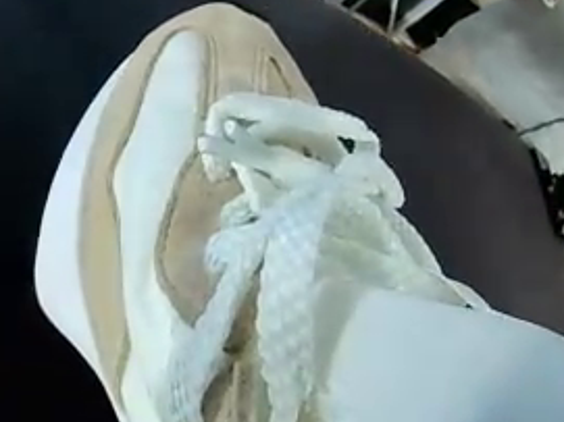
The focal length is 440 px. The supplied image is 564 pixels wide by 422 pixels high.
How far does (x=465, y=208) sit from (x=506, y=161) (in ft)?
0.719

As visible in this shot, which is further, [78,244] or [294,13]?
[294,13]

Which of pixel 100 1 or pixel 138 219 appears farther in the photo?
pixel 100 1

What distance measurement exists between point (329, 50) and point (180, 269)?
13.36 inches

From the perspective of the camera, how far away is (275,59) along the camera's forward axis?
0.441ft

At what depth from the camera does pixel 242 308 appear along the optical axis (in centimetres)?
7.1

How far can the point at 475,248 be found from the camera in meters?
0.414

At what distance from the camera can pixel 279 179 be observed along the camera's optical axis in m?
0.089

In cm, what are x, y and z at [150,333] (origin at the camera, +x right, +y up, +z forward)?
(-2.8, -2.7, 9.1)

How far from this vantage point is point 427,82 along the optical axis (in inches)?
19.59

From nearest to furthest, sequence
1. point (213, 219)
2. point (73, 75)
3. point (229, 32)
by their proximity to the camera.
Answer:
point (213, 219) < point (229, 32) < point (73, 75)

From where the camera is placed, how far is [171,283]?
89mm

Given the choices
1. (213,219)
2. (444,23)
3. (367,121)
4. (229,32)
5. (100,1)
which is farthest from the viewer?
(444,23)

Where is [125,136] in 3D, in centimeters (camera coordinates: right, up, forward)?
(-4.1, 2.1, 11.3)

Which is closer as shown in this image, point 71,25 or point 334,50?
point 71,25

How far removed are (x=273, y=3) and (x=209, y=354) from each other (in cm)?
36.2

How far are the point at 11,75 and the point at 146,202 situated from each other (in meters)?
0.163

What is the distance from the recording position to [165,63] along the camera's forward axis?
118mm

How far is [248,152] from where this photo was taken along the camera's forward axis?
9.2cm

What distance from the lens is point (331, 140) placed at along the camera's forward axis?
0.113 meters

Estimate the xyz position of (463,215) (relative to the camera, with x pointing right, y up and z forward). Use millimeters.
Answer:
(185, 2, 421)

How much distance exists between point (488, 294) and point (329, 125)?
0.363 metres

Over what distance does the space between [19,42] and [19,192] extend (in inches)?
3.87
